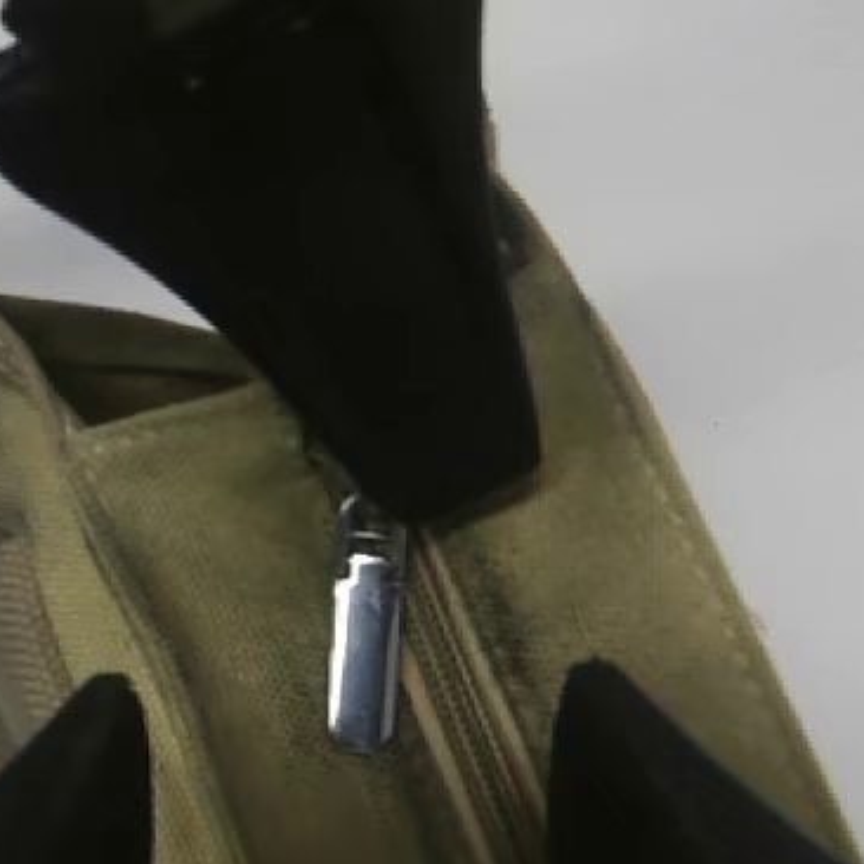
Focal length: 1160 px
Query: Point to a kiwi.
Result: No kiwi in view, so I can't say.
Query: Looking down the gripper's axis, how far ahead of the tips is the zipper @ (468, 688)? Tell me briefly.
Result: Still 0.9 in.
